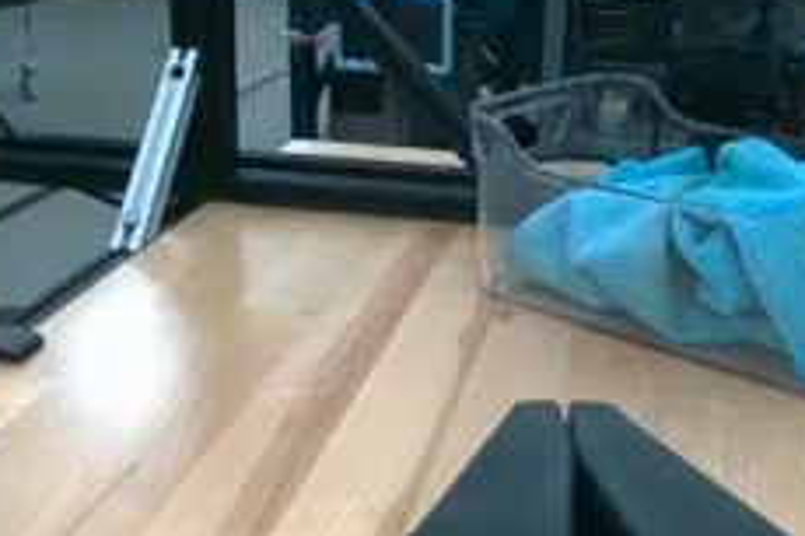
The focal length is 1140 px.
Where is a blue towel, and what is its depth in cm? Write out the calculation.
Position in the image: (743, 246)
Opposite edges: (683, 346), (750, 139)
Size in the image = sqrt((750 - 683)^2 + (346 - 139)^2) = 218 px
Actual size ≈ 11.2 cm
Distance = focal length * actual size / size in the image = 1140 * 11.2 / 218 = 58.6 cm
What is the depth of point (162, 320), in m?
0.597
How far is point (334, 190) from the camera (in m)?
0.781
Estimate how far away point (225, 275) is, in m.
0.660
